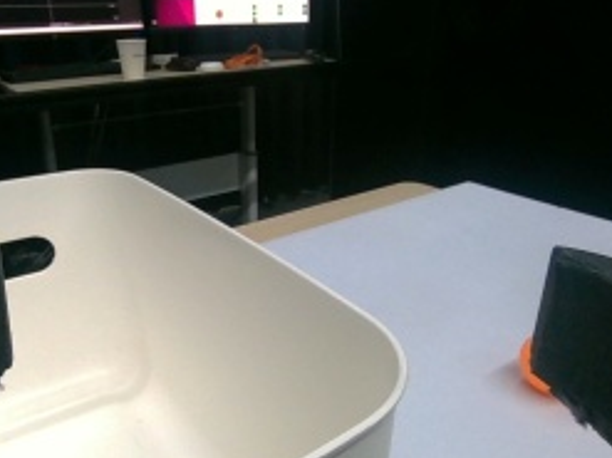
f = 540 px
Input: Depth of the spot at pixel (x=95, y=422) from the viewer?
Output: approximately 319 mm
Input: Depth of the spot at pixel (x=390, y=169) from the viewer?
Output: approximately 1573 mm
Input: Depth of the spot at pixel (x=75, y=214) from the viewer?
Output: approximately 320 mm
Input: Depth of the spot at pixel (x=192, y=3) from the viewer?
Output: approximately 1669 mm
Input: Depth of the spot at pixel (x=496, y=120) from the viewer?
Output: approximately 1242 mm
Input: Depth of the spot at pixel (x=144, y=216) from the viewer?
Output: approximately 304 mm
